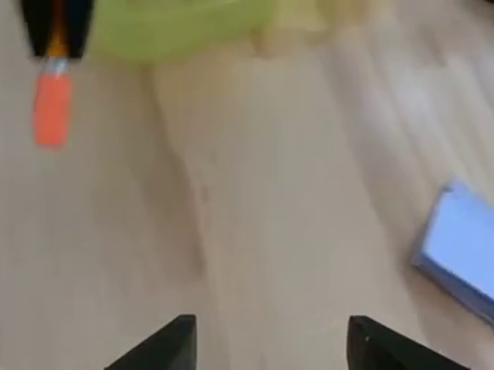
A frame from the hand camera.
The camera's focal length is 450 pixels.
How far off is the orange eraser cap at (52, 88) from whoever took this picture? ~14.6 centimeters.
